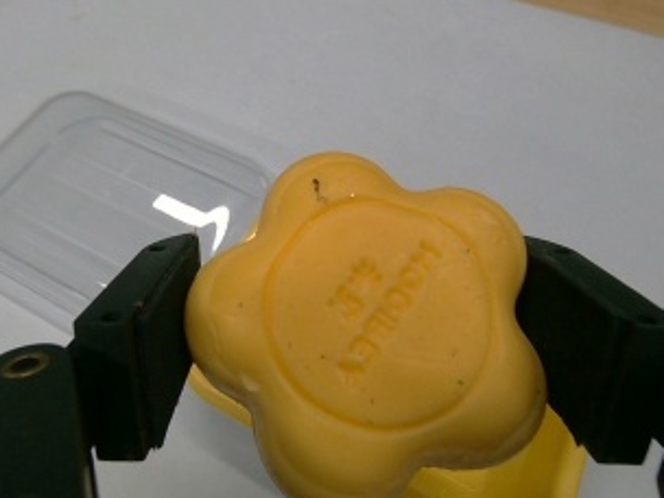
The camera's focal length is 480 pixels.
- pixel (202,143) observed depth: 23.9 cm.
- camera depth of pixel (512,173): 23.2 cm.
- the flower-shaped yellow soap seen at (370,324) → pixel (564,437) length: 10.9 cm.
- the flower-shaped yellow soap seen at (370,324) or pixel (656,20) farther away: Pixel (656,20).
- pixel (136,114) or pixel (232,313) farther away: Pixel (136,114).
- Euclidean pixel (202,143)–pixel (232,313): 18.4 cm.
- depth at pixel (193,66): 26.5 cm.
